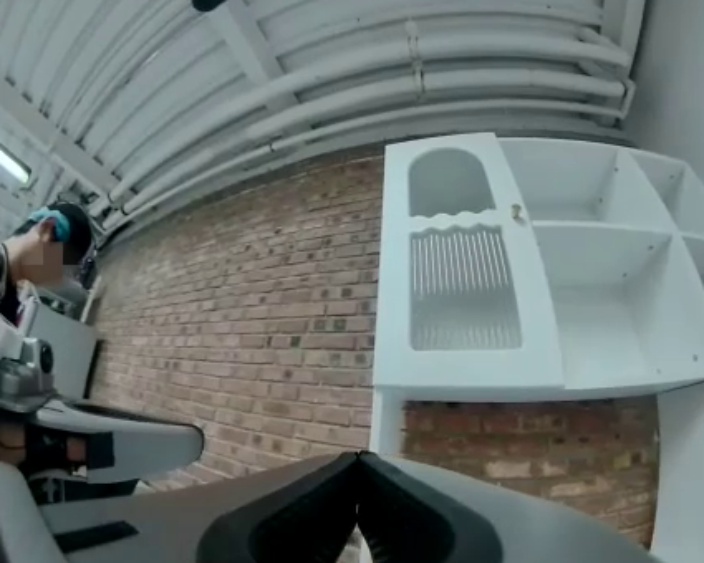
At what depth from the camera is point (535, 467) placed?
437 millimetres

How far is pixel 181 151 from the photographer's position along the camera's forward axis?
1551mm

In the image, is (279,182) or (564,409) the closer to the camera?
(564,409)

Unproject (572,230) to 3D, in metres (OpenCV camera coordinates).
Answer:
(0.461, -0.126, 0.430)

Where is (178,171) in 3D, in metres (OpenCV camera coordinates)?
(-1.160, -0.779, 1.487)

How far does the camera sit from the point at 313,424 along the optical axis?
67.7cm

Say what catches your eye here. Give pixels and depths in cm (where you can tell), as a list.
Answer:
- white cabinet (684, 459)
- slatted cabinet door (462, 275): 44.6 cm

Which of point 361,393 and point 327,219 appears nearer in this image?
point 361,393

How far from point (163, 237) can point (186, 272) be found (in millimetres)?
679

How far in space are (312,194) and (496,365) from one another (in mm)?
1151

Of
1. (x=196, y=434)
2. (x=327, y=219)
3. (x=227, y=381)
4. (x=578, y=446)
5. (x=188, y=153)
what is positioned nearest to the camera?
(x=196, y=434)

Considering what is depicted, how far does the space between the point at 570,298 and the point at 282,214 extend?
1222mm

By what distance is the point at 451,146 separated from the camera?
62.7 centimetres

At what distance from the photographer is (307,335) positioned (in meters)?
0.84

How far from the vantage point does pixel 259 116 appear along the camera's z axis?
4.974 ft

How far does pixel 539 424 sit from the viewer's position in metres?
0.49

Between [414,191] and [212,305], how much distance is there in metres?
0.98

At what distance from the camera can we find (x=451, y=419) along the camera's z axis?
572 mm
